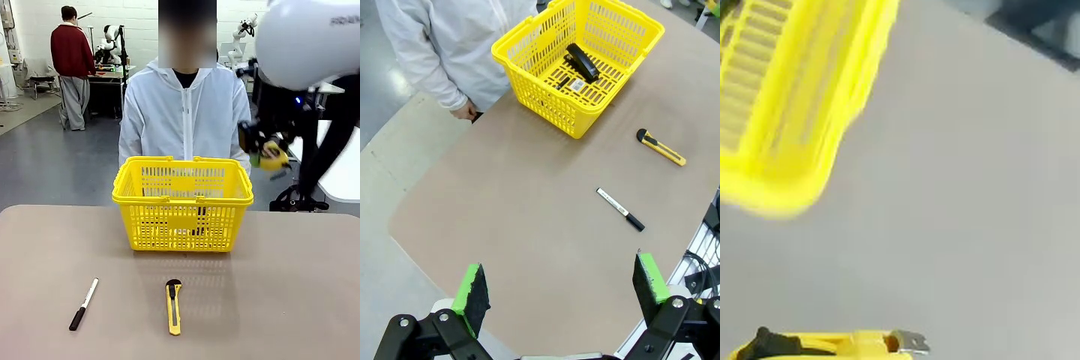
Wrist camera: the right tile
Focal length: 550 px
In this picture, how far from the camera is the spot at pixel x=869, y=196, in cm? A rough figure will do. 50
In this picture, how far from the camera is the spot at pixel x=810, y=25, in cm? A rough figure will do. 45
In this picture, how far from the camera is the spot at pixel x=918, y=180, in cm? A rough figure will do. 52
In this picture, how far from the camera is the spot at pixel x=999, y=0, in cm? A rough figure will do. 167
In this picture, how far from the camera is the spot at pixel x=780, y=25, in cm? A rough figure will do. 48
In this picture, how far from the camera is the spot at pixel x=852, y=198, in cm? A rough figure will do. 50
